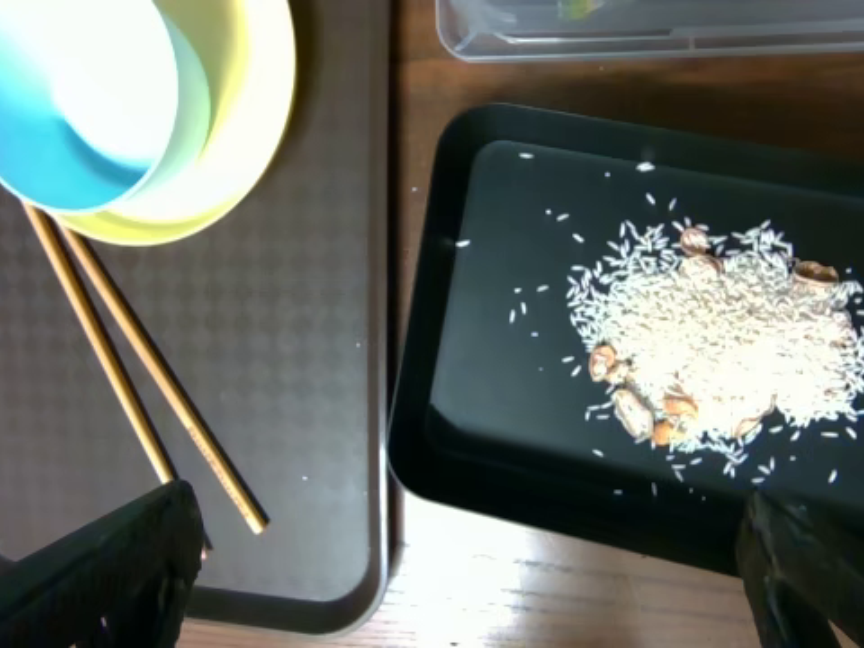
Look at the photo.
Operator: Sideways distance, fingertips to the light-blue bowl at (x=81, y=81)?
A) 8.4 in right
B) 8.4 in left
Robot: B)
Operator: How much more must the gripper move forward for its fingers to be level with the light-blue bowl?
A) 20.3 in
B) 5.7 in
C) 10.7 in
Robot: C)
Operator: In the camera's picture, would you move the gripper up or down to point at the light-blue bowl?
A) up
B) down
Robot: A)
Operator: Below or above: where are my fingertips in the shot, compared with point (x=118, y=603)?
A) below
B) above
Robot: B)
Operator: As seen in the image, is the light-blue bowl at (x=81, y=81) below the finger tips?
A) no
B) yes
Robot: A)
